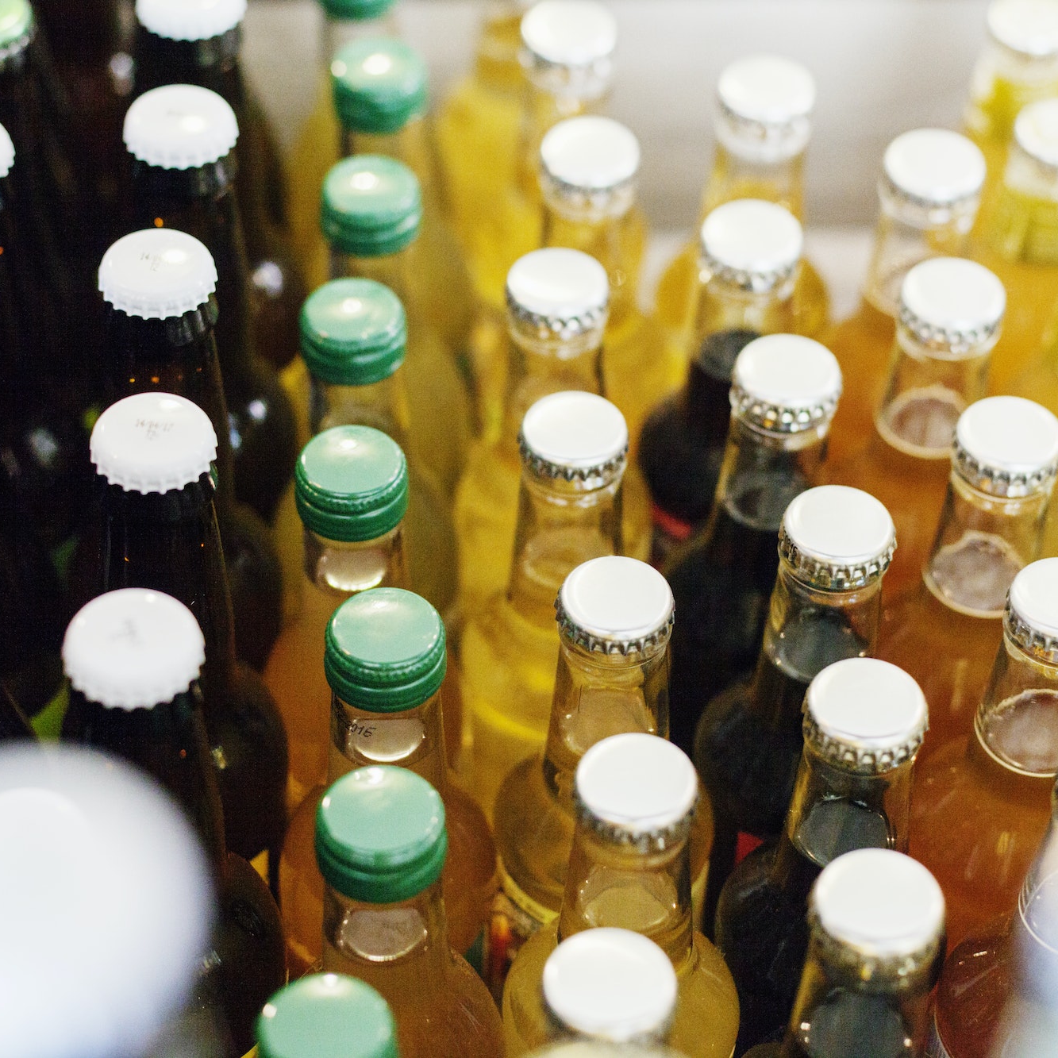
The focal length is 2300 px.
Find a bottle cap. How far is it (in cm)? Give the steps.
Pixel: (132, 648)
Opposite edges: (63, 655), (205, 642)
Size in the image = √((205 − 63)² + (655 − 642)²) = 143 px
True size ≈ 3.1 cm
Depth = focal length × true size / size in the image = 2300 × 3.1 / 143 = 49.9 cm
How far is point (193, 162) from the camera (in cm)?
59.5
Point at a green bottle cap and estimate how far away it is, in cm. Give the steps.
Pixel: (380, 834)
Opposite edges: (372, 902), (388, 767)
Size in the image = √((388 − 372)² + (902 − 767)²) = 136 px
True size ≈ 2.9 cm
Depth = focal length × true size / size in the image = 2300 × 2.9 / 136 = 49.0 cm
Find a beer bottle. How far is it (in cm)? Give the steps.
Pixel: (194, 574)
Opposite edges: (128, 398), (271, 874)
Size in the image = √((271 − 128)² + (874 − 398)²) = 497 px
True size ≈ 11.7 cm
Depth = focal length × true size / size in the image = 2300 × 11.7 / 497 = 54.1 cm
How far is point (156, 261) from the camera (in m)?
0.56
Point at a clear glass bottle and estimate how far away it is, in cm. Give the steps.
Pixel: (818, 829)
Opposite edges: (736, 1045), (891, 664)
Size in the image = √((891 − 736)² + (1045 − 664)²) = 411 px
True size ≈ 9.4 cm
Depth = focal length × true size / size in the image = 2300 × 9.4 / 411 = 52.6 cm
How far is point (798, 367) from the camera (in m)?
0.59
